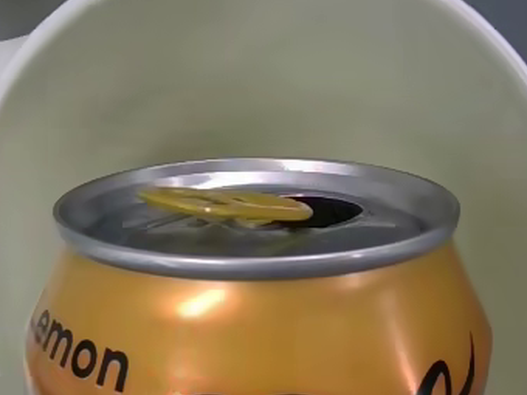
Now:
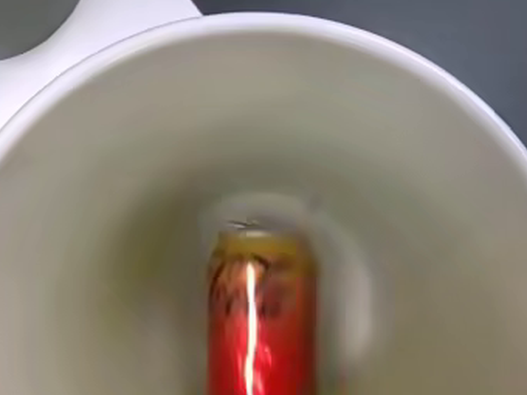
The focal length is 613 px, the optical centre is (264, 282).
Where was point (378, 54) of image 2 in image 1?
out of view
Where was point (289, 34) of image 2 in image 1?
out of view
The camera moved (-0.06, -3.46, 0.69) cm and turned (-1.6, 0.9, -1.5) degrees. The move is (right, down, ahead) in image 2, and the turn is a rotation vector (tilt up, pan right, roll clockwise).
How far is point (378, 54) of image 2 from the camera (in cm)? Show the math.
Match in image 1: out of view, so can't triangulate
Depth by eye: about 18.9 cm
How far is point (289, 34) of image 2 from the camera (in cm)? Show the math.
Match in image 1: out of view, so can't triangulate
Depth by eye: about 18.9 cm
